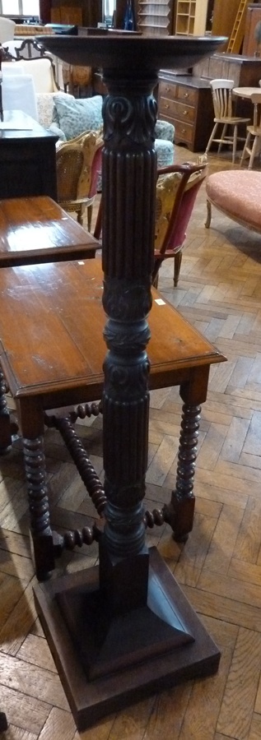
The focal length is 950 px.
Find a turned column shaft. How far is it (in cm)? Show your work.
Location: (128, 300)
Opposite edges: (125, 70), (125, 557)
Apparent size = 557 - 70 = 487 px
Physical size ≈ 86.9 cm
Depth = focal length × physical size / apparent size = 950 × 86.9 / 487 = 169.5 cm
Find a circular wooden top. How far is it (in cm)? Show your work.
Location: (130, 50)
Opposite edges: (36, 39), (214, 50)
Apparent size = √((214 - 36)² + (50 - 39)²) = 178 px
Physical size ≈ 28.5 cm
Depth = focal length × physical size / apparent size = 950 × 28.5 / 178 = 152.1 cm
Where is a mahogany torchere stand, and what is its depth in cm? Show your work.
Location: (128, 582)
Opposite edges: (114, 710), (133, 39)
Apparent size = √((133 - 114)² + (710 - 39)²) = 671 px
Physical size ≈ 134.2 cm
Depth = focal length × physical size / apparent size = 950 × 134.2 / 671 = 190.0 cm
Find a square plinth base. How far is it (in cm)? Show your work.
Location: (128, 674)
Opposite edges: (48, 643), (218, 656)
Apparent size = √((218 - 48)² + (656 - 643)²) = 170 px
Physical size ≈ 36.1 cm
Depth = focal length × physical size / apparent size = 950 × 36.1 / 170 = 201.7 cm
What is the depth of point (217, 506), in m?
2.557
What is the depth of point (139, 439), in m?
1.839
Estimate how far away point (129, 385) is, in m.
1.769
